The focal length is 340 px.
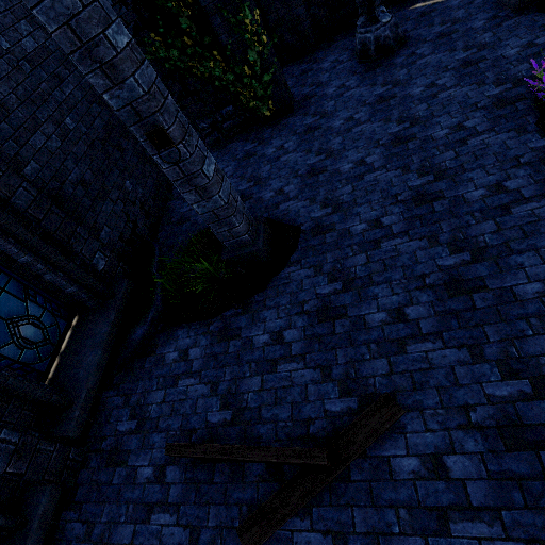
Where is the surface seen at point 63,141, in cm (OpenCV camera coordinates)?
(-360, -227, 561)

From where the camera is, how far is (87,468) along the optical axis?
14.9 feet

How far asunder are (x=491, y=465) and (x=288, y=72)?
984cm

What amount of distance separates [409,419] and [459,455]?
0.45 m

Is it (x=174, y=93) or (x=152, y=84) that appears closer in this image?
(x=152, y=84)

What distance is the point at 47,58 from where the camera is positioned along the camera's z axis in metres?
5.70

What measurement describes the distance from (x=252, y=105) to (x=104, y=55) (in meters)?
5.22

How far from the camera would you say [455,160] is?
16.3 ft

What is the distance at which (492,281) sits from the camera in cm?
375

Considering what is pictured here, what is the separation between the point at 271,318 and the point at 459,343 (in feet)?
7.26

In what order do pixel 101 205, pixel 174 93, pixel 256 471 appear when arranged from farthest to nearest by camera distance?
pixel 174 93
pixel 101 205
pixel 256 471

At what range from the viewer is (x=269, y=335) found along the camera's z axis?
4.54 meters

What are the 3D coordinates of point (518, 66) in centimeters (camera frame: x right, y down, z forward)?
(394, -332, 554)

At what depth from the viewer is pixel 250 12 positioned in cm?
641

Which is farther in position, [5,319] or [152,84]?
[5,319]

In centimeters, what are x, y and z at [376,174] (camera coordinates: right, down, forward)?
(165, -159, 550)

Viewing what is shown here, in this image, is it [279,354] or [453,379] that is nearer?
[453,379]

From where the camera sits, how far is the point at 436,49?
6.87m

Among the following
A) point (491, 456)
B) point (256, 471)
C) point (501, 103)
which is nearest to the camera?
point (491, 456)

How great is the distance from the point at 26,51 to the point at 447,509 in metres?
8.16

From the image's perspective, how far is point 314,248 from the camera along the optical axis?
5122 millimetres

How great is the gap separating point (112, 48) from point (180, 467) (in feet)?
14.7

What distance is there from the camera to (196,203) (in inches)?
174
